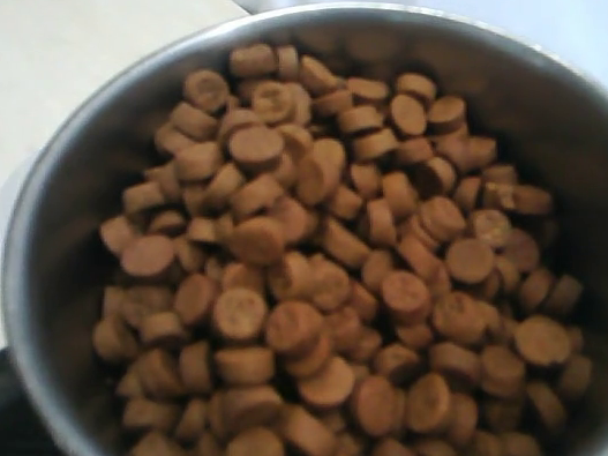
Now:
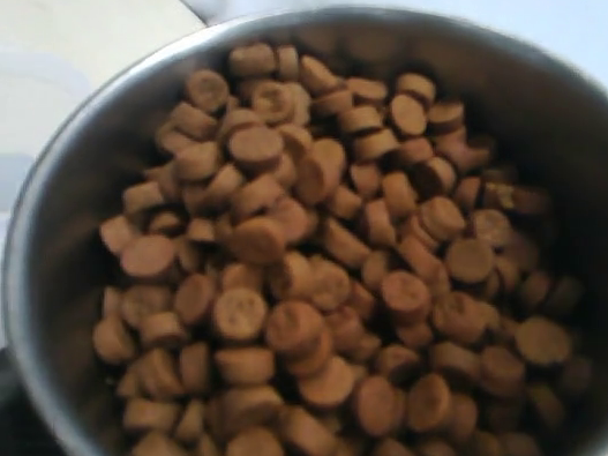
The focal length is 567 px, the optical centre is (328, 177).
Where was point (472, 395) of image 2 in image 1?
on the gripper
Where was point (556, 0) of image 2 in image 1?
out of view
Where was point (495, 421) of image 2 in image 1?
on the gripper
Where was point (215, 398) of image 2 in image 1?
on the gripper
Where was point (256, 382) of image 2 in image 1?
on the gripper
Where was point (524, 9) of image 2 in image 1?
out of view
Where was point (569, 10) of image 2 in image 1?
out of view
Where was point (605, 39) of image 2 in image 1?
out of view
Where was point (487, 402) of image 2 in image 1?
on the gripper
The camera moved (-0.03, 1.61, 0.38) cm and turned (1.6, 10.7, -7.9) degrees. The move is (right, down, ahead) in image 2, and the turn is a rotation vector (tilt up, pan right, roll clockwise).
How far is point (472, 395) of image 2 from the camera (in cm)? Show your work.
Match in image 1: it moves with the camera, so can't triangulate
Estimated depth ≈ 6.8 cm
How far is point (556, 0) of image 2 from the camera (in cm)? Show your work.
Match in image 1: out of view, so can't triangulate
Estimated depth ≈ 32.0 cm
